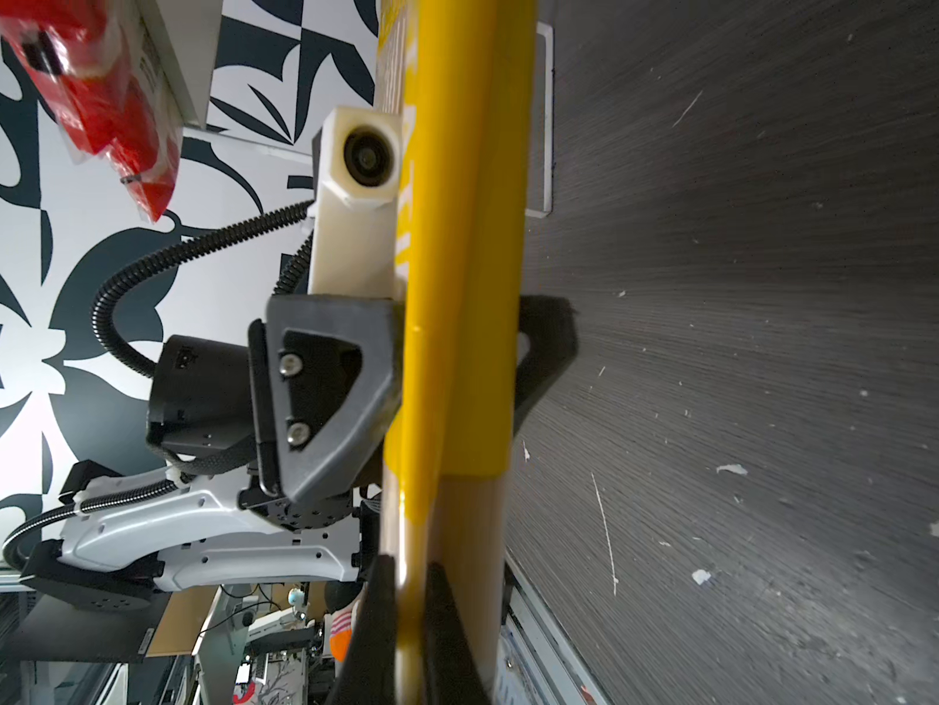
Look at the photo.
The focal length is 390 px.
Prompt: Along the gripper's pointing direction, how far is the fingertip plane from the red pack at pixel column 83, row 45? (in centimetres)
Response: 14

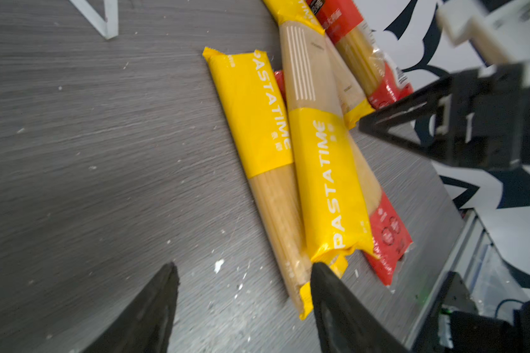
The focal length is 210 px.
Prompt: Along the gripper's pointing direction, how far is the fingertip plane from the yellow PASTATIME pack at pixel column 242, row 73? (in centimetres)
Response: 20

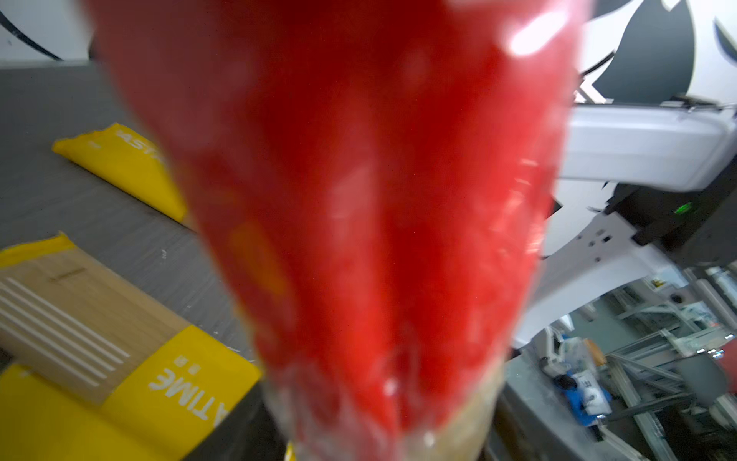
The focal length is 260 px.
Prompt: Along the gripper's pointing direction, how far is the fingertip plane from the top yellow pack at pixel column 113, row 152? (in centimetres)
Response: 27

